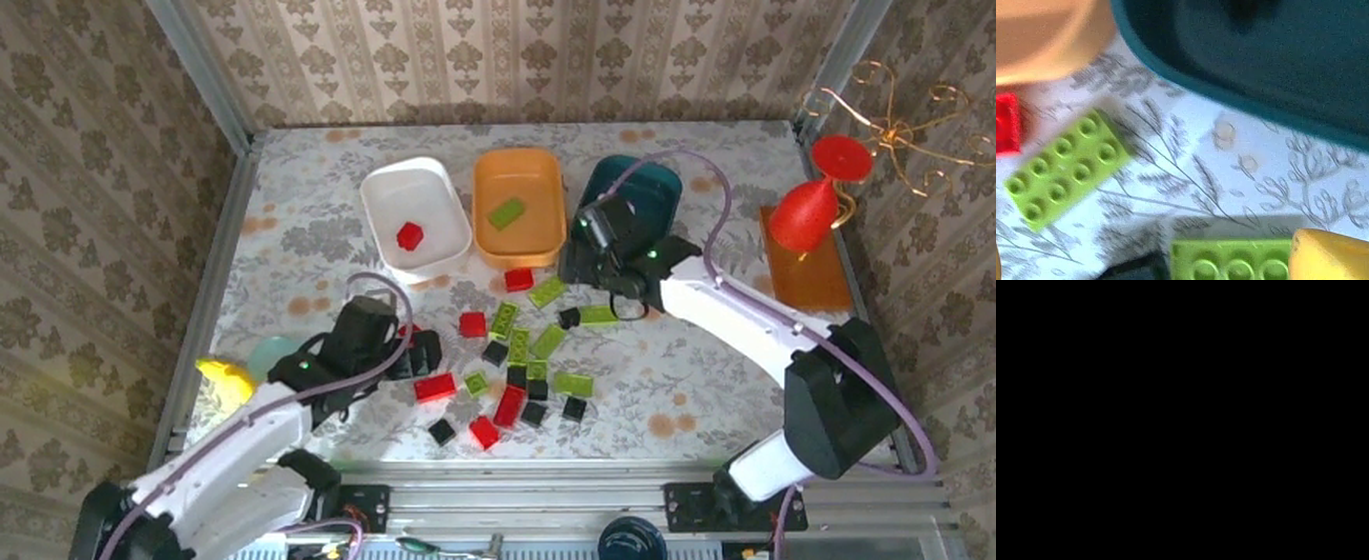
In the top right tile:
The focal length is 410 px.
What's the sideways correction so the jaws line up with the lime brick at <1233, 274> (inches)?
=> right 1.7
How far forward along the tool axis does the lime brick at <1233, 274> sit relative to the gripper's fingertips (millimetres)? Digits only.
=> 69
